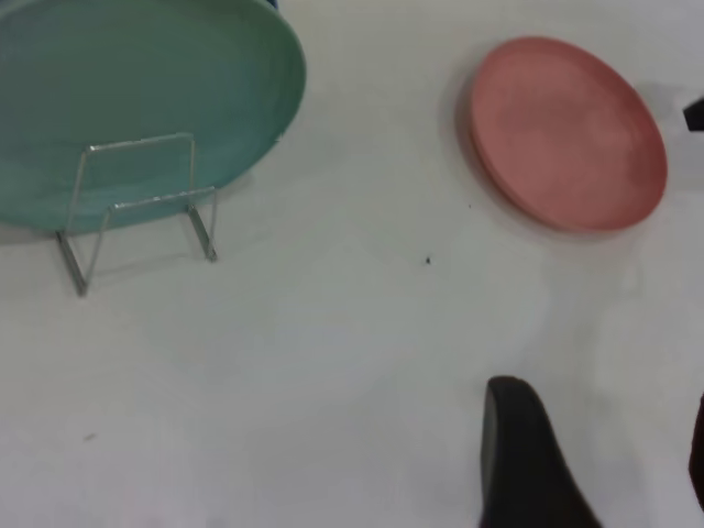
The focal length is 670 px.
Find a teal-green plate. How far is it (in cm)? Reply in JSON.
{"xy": [99, 72], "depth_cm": 26.7}
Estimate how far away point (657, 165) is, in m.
0.490
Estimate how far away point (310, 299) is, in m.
0.376
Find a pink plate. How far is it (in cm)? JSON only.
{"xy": [568, 140], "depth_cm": 48.1}
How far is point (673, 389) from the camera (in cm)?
42.5
